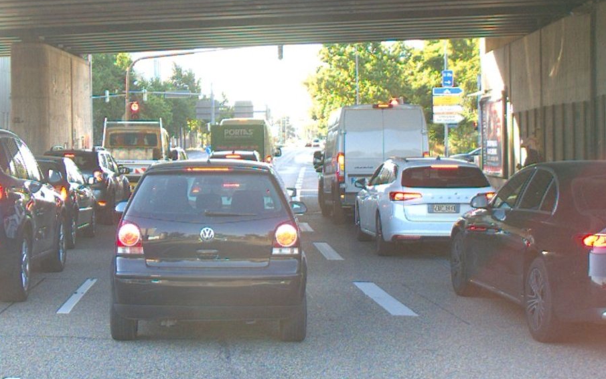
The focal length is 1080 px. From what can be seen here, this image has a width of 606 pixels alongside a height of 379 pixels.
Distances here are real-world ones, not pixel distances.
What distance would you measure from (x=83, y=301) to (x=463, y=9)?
924 inches

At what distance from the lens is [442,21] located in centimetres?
3448

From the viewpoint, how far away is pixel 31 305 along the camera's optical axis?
10.8 metres

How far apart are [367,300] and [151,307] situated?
3558 millimetres

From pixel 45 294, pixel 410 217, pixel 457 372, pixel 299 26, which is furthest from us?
pixel 299 26

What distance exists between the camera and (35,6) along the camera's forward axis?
88.8 feet

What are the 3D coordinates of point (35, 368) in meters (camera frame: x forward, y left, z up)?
(7.55, 1.89, -1.21)

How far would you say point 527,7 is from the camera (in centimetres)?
3232

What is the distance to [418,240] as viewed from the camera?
1642cm

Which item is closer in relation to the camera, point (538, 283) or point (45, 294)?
point (538, 283)

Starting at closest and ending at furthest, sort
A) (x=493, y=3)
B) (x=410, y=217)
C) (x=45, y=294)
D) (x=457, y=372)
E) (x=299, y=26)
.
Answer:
1. (x=457, y=372)
2. (x=45, y=294)
3. (x=410, y=217)
4. (x=493, y=3)
5. (x=299, y=26)

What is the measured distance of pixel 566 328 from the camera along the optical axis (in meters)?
9.22

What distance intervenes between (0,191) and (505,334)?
488cm

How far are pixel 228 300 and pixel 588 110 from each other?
2025cm

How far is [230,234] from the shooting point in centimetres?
852

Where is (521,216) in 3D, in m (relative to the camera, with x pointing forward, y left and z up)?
(10.38, -2.01, -0.24)

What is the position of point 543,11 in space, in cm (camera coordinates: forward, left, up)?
(3225, -693, 495)

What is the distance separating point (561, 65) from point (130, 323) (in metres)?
22.8

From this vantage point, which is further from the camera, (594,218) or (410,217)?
(410,217)

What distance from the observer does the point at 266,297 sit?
850 centimetres

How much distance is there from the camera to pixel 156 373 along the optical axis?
7.48 meters

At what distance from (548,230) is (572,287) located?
66 centimetres
